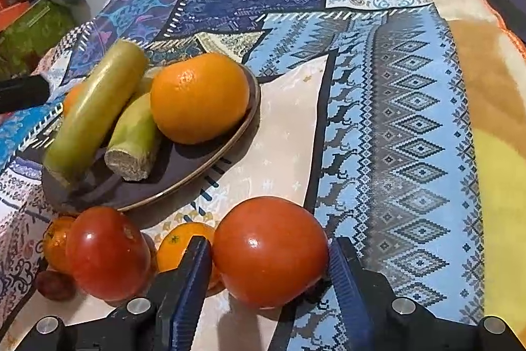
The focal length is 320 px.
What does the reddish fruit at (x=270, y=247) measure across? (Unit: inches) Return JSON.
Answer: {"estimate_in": 1.6}
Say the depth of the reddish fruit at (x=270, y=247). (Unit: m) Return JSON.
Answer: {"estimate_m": 0.106}
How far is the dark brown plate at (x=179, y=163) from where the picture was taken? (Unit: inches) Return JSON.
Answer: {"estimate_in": 8.0}
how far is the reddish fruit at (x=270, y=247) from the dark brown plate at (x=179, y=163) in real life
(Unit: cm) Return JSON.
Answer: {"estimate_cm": 11.8}
